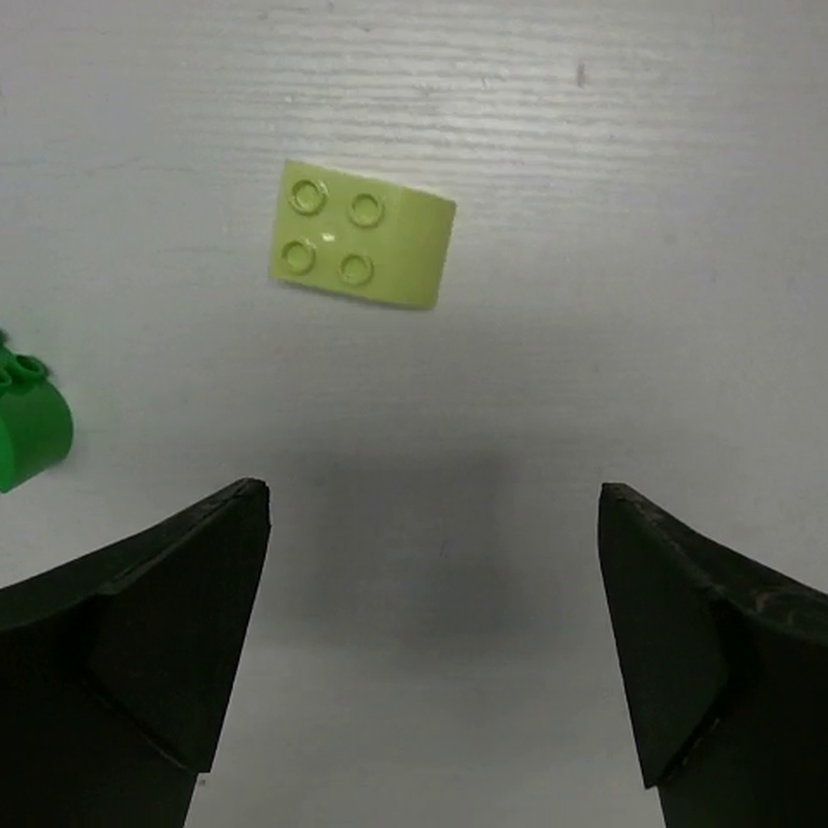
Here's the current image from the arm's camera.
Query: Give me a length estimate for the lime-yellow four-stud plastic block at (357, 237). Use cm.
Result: Approximately 4.8 centimeters.
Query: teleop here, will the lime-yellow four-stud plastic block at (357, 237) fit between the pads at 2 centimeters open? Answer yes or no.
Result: no
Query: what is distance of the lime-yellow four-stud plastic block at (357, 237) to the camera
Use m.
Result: The lime-yellow four-stud plastic block at (357, 237) sits about 0.187 meters away.
